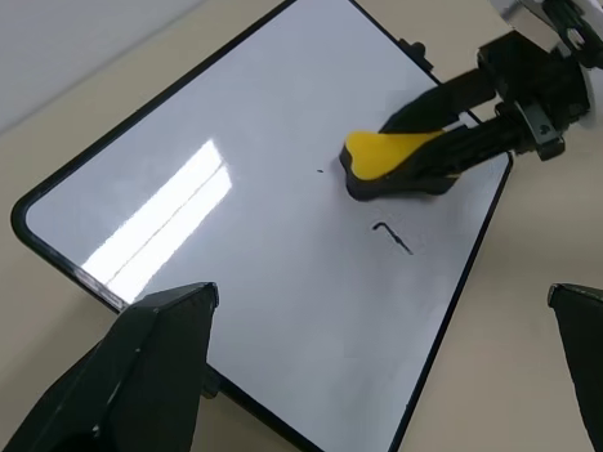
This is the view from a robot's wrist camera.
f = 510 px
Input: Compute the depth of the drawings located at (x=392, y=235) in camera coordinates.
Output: about 30.6 centimetres
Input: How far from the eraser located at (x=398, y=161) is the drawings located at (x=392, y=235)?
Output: about 4.6 centimetres
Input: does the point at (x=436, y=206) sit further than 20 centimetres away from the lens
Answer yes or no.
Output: yes
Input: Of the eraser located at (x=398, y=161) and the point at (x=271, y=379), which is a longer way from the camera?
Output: the eraser located at (x=398, y=161)
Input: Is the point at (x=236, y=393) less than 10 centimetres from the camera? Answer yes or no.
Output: no
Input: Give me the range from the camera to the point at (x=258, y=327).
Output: about 24.4 centimetres
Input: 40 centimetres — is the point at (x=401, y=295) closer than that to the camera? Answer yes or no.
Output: yes
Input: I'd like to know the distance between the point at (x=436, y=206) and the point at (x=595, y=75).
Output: about 13.0 centimetres
